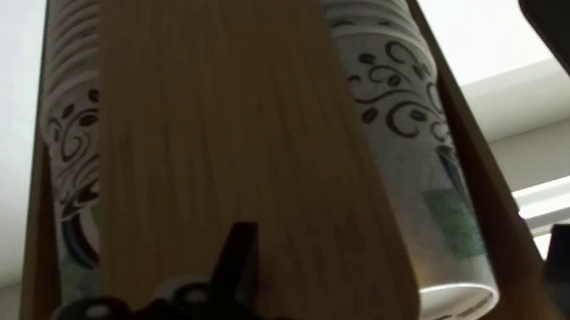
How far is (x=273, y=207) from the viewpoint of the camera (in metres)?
0.169

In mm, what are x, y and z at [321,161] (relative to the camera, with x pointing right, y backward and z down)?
(12, -174, 0)

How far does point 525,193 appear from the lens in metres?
0.916

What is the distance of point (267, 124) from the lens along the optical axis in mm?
185

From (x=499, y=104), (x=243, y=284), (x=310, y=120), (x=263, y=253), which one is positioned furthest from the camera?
(x=499, y=104)

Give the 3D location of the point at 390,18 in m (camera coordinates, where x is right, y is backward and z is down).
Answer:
(0.044, -0.229, -0.059)

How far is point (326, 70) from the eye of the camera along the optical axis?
0.191m

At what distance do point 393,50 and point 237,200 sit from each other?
0.309ft

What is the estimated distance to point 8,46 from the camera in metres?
0.589

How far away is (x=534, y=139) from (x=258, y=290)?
35.91 inches

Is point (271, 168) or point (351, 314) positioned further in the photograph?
point (271, 168)

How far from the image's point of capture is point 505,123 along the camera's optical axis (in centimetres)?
91.9

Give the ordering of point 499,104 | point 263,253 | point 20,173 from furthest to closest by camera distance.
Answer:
point 499,104
point 20,173
point 263,253

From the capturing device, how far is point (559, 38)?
0.302 metres

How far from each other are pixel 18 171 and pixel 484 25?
0.664 meters

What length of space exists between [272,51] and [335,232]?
76mm

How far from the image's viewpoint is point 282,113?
18.6 centimetres

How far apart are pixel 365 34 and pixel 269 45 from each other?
4.2 centimetres

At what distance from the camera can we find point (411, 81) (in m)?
0.215

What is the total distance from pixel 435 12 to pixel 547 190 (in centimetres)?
42.9

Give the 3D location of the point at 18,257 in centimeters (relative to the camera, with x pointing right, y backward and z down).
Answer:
(-46.8, -95.6, 17.3)

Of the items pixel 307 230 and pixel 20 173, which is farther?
pixel 20 173
